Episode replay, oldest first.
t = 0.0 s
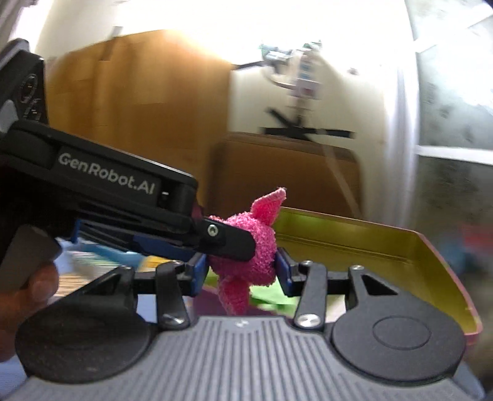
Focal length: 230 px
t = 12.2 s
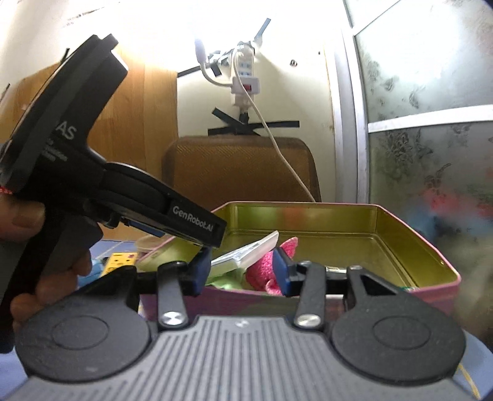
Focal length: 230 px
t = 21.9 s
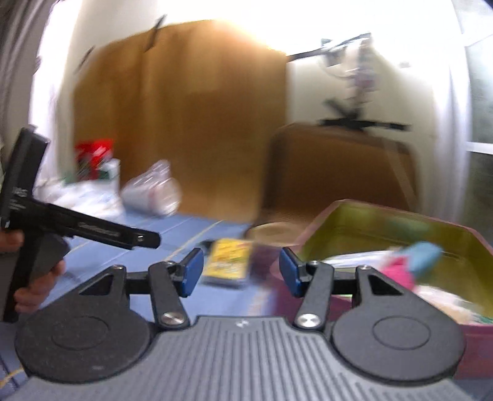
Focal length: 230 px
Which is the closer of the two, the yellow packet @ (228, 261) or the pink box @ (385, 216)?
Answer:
yellow packet
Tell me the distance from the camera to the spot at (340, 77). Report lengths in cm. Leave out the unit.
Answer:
46.5
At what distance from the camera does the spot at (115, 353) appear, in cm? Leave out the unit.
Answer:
3.9
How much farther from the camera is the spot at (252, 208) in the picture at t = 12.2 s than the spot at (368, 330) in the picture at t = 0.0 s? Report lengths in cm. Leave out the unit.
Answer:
41.3
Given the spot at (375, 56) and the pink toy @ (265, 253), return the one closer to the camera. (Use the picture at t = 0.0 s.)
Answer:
pink toy @ (265, 253)
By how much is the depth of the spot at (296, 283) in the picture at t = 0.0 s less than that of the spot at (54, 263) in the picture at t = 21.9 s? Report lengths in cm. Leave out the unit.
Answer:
7.9
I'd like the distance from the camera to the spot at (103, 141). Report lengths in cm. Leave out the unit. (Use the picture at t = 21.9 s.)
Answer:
56.7
